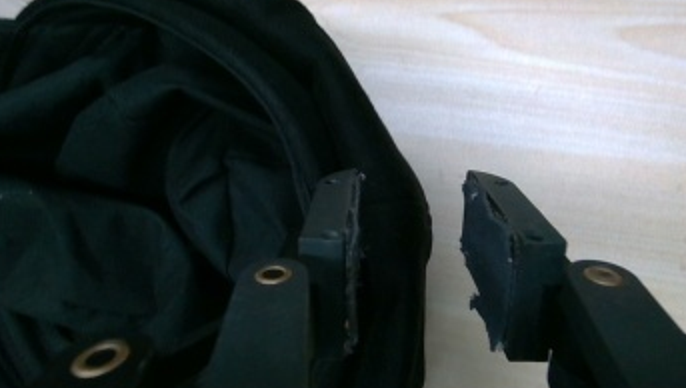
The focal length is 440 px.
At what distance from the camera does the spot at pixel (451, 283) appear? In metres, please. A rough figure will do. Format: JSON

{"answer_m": 0.20}

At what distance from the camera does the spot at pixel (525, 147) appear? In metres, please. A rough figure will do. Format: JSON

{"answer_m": 0.20}

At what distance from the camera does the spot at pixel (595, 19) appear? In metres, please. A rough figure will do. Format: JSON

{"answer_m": 0.20}

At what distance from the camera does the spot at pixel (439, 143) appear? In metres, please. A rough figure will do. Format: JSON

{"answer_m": 0.21}

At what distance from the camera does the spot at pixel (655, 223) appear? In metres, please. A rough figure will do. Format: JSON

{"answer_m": 0.18}

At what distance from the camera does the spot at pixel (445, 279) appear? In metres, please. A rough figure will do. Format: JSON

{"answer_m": 0.20}

